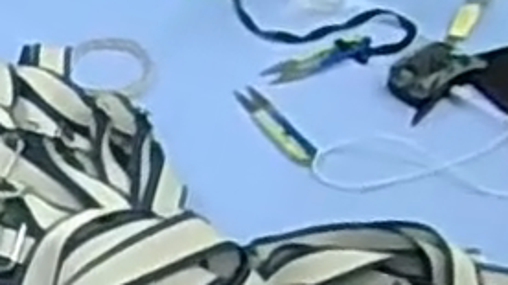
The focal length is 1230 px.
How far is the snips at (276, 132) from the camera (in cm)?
109.5
